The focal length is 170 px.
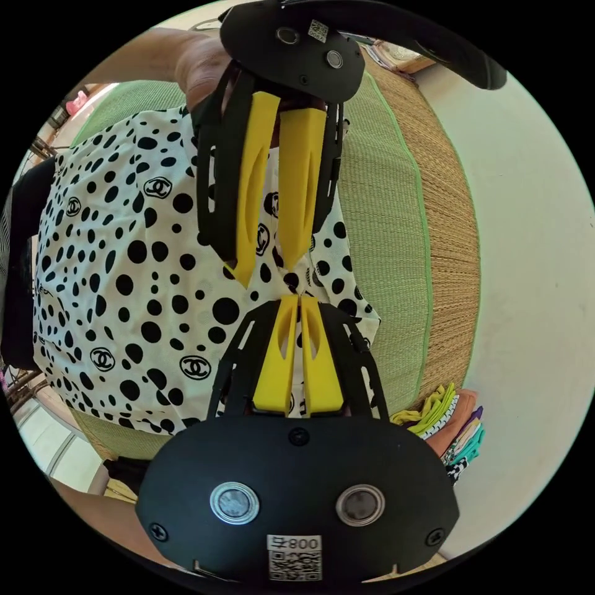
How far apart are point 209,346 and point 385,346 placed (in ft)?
0.732

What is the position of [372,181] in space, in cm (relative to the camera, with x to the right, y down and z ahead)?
(10.2, -16.4, 18.9)

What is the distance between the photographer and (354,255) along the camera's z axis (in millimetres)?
196

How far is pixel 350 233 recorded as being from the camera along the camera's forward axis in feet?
0.627

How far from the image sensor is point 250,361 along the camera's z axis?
0.242ft

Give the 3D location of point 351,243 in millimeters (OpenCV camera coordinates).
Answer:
(65, -70, 193)

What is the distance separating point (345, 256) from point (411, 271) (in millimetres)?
117

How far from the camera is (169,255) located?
5.61 inches

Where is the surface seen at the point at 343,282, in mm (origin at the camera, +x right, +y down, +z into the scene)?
(52, -23, 188)

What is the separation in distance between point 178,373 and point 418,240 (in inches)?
14.18

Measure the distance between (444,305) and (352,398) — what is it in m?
0.310

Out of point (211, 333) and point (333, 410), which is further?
point (211, 333)

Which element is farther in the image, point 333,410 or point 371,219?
point 371,219

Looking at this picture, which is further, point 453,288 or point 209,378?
point 453,288

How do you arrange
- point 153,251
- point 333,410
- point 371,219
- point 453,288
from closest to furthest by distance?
point 333,410
point 153,251
point 371,219
point 453,288

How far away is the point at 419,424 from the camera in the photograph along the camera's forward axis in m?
0.213

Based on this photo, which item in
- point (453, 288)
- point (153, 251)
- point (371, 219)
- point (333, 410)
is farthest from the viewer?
point (453, 288)

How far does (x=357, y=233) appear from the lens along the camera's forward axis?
193mm

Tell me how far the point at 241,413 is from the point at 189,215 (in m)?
0.175

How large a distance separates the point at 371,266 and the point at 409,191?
15.1cm

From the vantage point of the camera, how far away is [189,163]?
0.127 meters

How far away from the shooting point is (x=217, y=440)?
0.041 metres

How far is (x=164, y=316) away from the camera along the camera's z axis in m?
0.147
